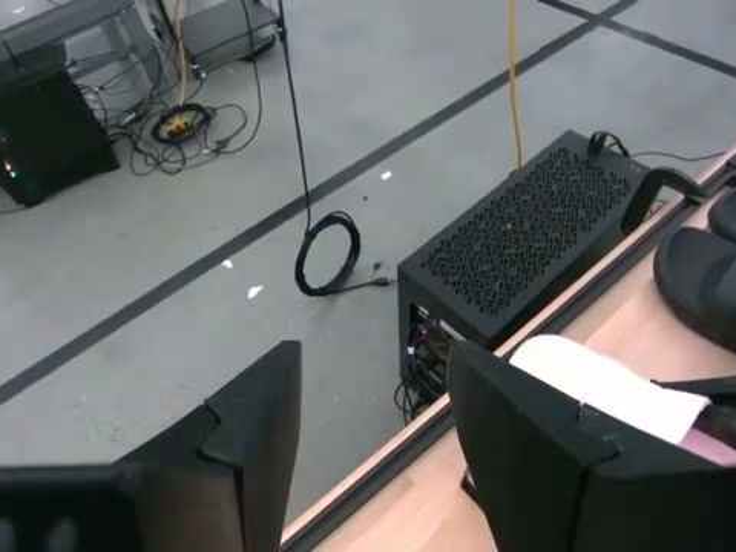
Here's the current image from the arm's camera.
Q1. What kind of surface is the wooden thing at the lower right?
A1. A light wood tabletop

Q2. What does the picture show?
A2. A robot gripper is over the edge of a wooden table, with a black perforated box, cables and other equipment on the grey floor beyond.

Q3. which one is more distant the black perforated box located at (531, 230) or pixel (316, 59)
A3. Pixel (316, 59).

Q4. Estimate how far from the lens pixel (98, 298) is.
A4. 1.75 m.

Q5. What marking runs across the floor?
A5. Long dark straight lines

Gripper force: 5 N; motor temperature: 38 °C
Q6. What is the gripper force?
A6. The gripper force is 5 N.

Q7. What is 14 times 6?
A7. 84

